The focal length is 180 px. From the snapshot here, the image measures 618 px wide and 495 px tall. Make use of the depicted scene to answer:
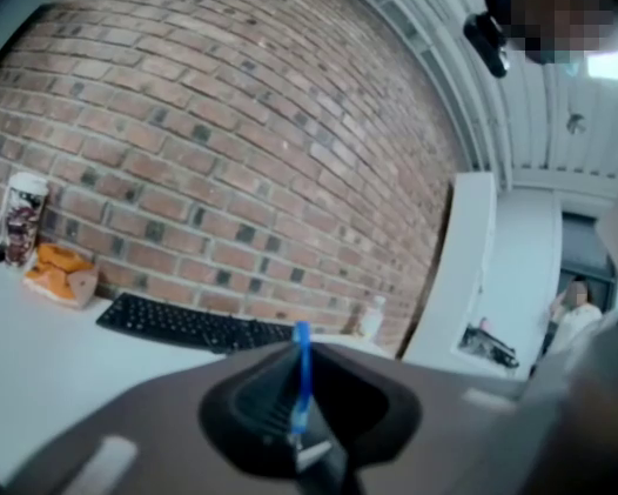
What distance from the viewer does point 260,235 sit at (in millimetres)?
420

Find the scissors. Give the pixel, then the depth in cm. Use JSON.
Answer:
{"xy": [304, 382], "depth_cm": 9.4}

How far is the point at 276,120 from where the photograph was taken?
39.5 centimetres

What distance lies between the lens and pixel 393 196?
0.692m

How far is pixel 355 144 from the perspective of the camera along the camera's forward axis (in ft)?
1.787

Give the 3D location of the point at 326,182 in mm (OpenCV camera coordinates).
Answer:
(50, -189, 502)

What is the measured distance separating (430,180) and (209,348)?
1222mm

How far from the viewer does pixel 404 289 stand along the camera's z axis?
0.874 m

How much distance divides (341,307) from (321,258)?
0.714 feet

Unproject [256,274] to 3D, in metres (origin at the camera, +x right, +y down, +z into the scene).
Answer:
(-0.131, 0.067, 0.428)

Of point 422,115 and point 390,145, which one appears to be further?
point 422,115

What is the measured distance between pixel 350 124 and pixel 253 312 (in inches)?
25.85

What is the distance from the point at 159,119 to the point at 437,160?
1345 mm

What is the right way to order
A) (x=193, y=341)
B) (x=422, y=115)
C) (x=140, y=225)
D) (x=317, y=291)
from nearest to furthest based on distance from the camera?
(x=193, y=341), (x=140, y=225), (x=317, y=291), (x=422, y=115)

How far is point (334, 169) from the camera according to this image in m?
0.511

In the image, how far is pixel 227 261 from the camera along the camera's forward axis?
38.5cm

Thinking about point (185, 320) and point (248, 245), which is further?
point (248, 245)

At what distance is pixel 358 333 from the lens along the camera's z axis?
60.2 centimetres
